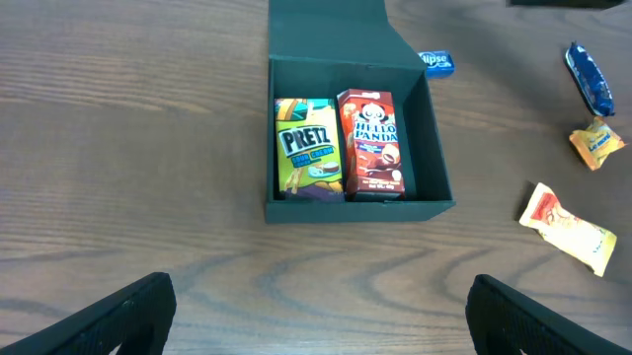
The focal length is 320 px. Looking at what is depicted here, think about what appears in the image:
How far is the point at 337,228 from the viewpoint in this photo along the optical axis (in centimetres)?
39.4

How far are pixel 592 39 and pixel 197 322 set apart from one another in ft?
2.668

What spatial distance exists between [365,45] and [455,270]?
0.317 metres

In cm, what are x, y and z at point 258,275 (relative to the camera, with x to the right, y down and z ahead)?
(-6.7, 10.9, 36.0)

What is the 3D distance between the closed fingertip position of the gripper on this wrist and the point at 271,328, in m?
0.282

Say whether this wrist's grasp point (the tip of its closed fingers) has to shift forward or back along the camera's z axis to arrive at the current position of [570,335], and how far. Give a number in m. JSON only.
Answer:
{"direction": "back", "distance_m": 0.035}

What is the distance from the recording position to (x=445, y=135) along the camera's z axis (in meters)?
0.470

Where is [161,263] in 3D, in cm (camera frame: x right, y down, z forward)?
(-17.2, 9.4, 35.0)

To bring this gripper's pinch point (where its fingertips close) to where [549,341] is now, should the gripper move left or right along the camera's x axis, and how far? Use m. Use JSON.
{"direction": "right", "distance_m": 0.047}

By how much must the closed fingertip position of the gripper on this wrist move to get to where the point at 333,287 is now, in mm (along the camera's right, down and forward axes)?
(18, 91, 272)

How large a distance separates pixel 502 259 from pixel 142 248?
43.6 cm

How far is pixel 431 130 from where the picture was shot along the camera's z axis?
0.391 m

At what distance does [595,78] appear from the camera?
528 millimetres

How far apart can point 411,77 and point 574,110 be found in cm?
32.3

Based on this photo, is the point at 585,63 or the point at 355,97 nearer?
the point at 355,97

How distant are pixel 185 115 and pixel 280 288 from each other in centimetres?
25.2

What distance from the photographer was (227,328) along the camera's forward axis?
33.6 cm

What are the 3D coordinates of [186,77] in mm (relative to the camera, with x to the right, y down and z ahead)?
(-183, -140, 441)

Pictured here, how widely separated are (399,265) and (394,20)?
1.344 feet

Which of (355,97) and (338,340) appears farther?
(355,97)

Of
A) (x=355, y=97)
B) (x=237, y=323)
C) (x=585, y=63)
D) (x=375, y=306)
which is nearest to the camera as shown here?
(x=237, y=323)

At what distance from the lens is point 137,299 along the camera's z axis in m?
0.078

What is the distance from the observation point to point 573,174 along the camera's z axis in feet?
1.567

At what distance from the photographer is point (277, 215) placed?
0.350 meters

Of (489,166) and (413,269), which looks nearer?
(413,269)

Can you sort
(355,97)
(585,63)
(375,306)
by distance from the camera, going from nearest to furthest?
(375,306) < (355,97) < (585,63)

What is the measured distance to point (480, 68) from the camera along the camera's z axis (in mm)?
531
